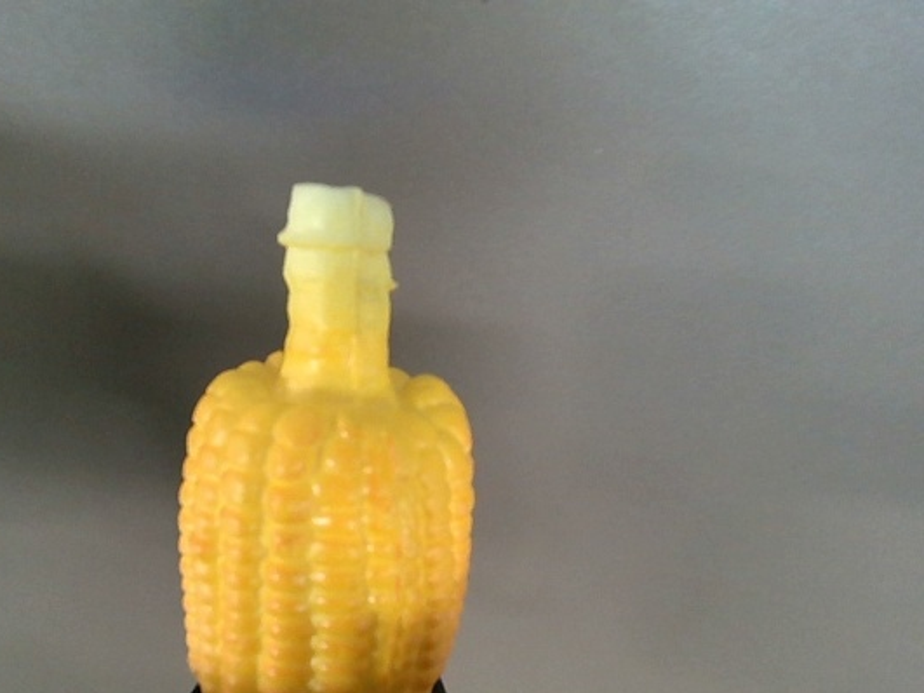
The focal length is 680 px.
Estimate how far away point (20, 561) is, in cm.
38.6
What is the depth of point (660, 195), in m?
0.21
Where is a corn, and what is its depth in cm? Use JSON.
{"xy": [326, 495], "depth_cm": 11.0}
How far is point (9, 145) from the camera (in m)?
0.25
